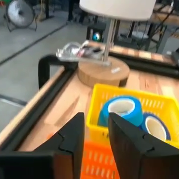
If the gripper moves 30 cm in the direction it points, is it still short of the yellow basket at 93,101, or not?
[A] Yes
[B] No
[B]
